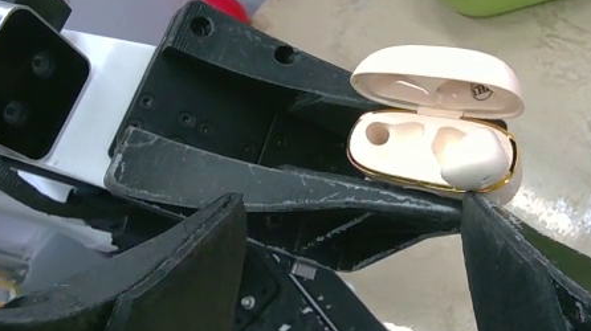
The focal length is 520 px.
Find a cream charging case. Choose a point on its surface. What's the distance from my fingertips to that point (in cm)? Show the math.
Where the fingertips would meet: pixel (351, 203), depth ≈ 14.9 cm
Cream charging case: pixel (444, 93), depth ≈ 15.7 cm
Forward = object depth - fingertip depth = 15.7 - 14.9 = 0.8 cm
Right of the fingertips ≈ 2.8 cm
Down from the fingertips ≈ -3.2 cm
Straight-line distance = √(forward² + right² + down²) = √(0.8² + 2.8² + (-3.2)²) = 4.3 cm
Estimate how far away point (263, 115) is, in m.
0.206
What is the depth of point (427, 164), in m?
0.154
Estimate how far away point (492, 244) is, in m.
0.113
